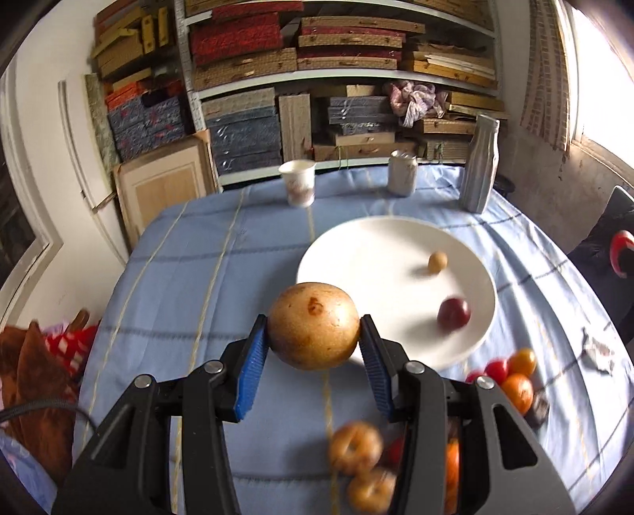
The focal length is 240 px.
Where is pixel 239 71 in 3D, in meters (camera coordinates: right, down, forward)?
(-0.365, -0.931, 0.890)

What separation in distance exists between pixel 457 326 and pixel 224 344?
26.8 cm

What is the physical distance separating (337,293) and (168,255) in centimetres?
41.6

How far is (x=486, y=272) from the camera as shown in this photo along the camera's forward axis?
0.877 feet

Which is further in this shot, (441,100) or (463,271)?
(441,100)

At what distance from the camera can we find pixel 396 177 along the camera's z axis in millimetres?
477

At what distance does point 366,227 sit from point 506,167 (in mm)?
1649

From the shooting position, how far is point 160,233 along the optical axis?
0.472 metres

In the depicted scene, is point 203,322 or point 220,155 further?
point 220,155

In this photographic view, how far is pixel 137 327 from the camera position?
0.283 metres

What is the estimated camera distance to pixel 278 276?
34.9 cm

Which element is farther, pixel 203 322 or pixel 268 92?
pixel 268 92

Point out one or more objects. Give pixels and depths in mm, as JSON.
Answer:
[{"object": "brown blemish", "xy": [316, 306], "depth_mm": 104}]

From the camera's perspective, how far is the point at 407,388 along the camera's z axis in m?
0.072

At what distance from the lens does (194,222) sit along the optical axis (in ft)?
1.624

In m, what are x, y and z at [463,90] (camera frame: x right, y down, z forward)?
(0.939, -1.064, 1.021)

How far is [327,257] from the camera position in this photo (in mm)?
335

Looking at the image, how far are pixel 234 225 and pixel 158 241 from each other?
17.8 centimetres
